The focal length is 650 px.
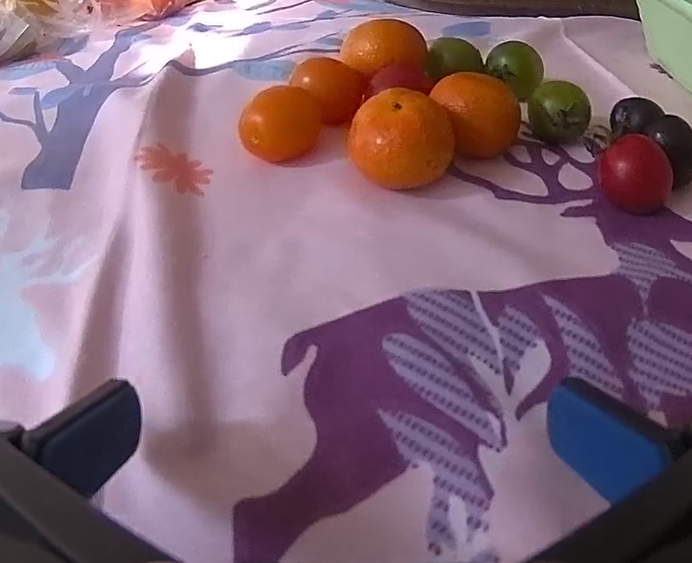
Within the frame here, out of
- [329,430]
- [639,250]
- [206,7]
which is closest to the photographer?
[329,430]

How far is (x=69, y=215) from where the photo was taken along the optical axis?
0.751ft

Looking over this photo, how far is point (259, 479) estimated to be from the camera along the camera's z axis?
0.15 meters

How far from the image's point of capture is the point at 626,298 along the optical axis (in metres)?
0.19

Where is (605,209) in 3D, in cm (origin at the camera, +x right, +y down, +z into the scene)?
(9.6, -2.6, 22.8)

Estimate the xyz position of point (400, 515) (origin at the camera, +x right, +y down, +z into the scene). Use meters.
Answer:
(0.012, 0.054, 0.144)

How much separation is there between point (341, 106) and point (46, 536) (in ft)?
0.75

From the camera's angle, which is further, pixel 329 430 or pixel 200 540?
pixel 329 430

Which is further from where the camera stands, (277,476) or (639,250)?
(639,250)

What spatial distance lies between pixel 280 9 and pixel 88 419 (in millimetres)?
383

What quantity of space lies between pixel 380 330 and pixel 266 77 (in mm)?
185

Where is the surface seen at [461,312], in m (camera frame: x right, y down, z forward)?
(0.034, 0.009, 0.188)

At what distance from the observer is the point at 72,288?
7.75 inches

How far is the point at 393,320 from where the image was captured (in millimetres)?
187

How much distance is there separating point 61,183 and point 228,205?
75 millimetres

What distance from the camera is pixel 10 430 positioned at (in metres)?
0.10

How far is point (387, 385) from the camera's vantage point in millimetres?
170

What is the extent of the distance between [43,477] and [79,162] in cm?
20.5

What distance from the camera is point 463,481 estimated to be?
0.15 m

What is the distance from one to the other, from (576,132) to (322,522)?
0.630 ft

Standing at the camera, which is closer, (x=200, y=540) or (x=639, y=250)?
(x=200, y=540)

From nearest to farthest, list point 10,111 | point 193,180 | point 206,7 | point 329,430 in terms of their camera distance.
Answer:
point 329,430 → point 193,180 → point 10,111 → point 206,7

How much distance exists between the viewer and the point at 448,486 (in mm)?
148
